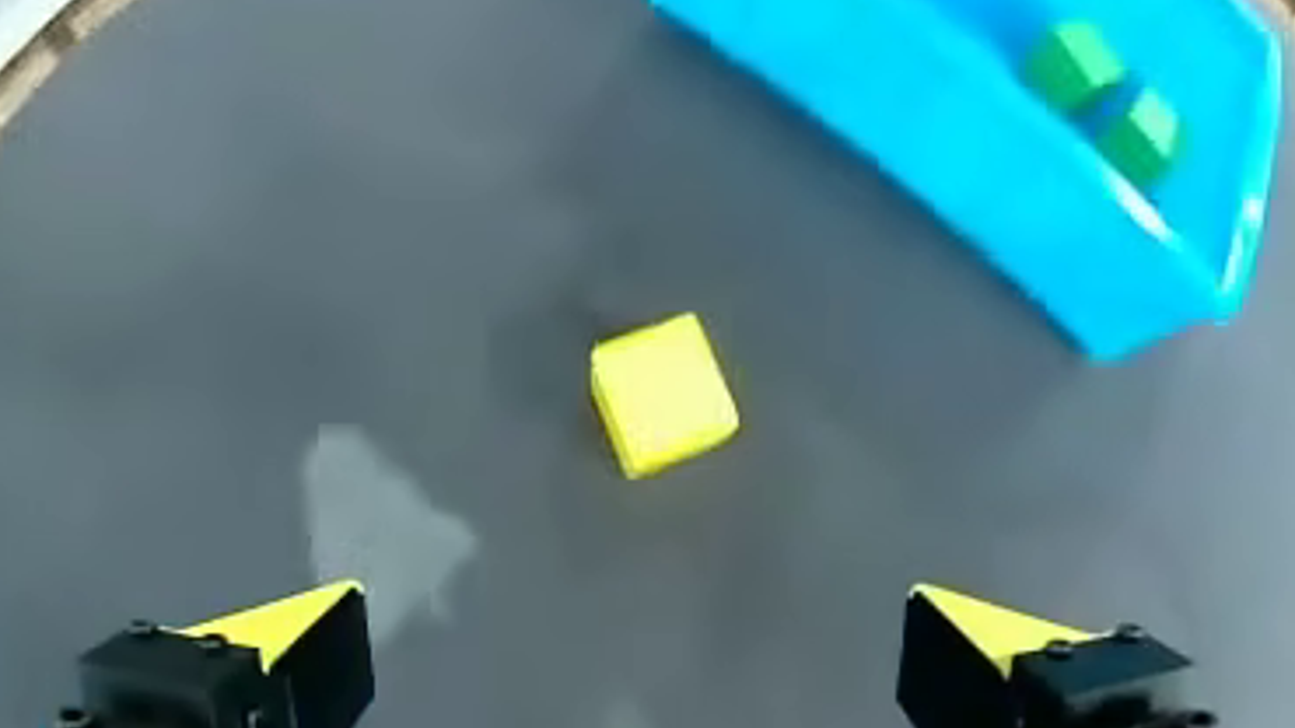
Query: After a quarter turn counterclockwise, is the yellow cube located at column 656, row 379 below or above the green cube located at column 1069, row 68?
Result: below
Query: In standard image pixel coordinates, would the check x(the yellow cube located at column 656, row 379) > x(the green cube located at column 1069, row 68) pass?
Result: no
